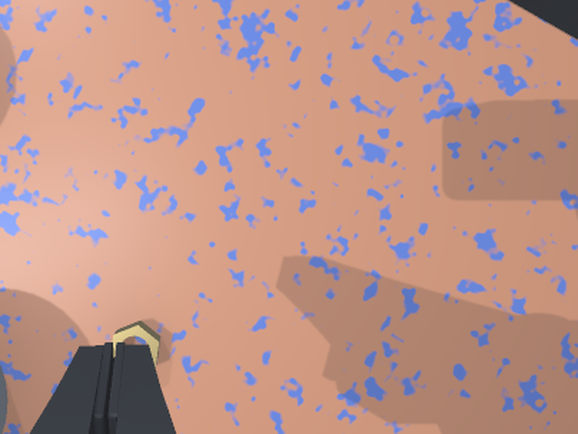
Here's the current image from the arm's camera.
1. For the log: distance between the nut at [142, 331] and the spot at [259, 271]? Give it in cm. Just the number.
5.6
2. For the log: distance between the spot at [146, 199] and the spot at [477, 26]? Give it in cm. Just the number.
15.7
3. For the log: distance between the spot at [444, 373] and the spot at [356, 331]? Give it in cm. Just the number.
4.0
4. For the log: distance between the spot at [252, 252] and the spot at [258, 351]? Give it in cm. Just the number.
4.2
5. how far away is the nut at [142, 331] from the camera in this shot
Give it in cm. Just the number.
18.9
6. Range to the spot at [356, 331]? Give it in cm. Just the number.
21.7
